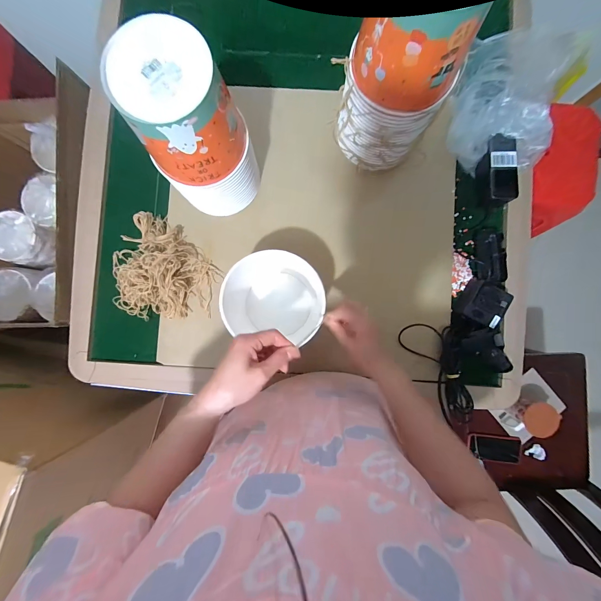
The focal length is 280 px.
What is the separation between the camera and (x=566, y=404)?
90.7 centimetres

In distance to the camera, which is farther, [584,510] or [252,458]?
[584,510]

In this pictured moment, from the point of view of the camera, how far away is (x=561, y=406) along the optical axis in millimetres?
894

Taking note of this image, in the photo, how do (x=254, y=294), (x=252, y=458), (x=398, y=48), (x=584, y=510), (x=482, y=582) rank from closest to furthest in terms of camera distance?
(x=482, y=582) < (x=252, y=458) < (x=398, y=48) < (x=254, y=294) < (x=584, y=510)

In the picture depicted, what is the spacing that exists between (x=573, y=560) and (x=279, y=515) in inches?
36.73

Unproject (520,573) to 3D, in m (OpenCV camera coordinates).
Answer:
(0.153, 0.191, 0.194)

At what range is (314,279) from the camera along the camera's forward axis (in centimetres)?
45.1

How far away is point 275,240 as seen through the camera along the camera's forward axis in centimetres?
57.5

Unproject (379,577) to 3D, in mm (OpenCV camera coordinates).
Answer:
(53, 186, 187)

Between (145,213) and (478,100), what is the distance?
71.2 cm

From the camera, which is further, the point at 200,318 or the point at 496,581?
the point at 200,318

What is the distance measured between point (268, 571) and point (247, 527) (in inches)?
1.30

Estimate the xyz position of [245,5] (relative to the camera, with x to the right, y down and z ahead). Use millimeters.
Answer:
(-119, -643, 604)

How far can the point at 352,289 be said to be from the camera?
596 millimetres

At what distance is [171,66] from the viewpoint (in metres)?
0.335

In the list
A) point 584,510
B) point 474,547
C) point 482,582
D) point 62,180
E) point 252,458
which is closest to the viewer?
point 482,582

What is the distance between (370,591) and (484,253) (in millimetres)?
600

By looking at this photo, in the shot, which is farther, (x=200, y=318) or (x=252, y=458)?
(x=200, y=318)

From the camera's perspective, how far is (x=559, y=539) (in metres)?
0.720

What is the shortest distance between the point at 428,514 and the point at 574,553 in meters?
0.841

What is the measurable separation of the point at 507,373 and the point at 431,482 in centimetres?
32.7

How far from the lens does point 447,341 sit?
549 millimetres

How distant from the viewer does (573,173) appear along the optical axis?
790 mm
